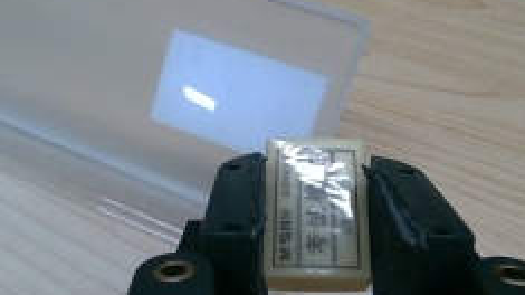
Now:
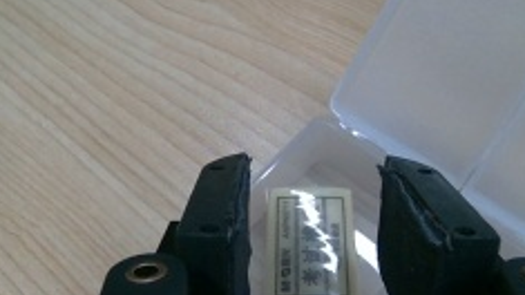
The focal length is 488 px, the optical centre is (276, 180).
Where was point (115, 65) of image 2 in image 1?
out of view
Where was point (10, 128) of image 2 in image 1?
out of view
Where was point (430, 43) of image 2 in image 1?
out of view
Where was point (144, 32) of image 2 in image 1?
out of view
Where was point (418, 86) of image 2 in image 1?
out of view
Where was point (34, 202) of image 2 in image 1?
out of view
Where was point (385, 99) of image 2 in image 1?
out of view
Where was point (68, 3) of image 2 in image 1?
out of view
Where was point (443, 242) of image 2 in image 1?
on the gripper
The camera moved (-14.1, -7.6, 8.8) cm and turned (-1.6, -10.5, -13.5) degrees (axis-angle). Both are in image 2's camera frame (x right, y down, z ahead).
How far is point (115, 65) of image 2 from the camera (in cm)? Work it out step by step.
Same point in image 1: out of view, so can't triangulate
Depth by eye ~ 17.5 cm
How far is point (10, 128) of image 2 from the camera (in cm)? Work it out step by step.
Same point in image 1: out of view, so can't triangulate
Depth by eye ~ 16.0 cm
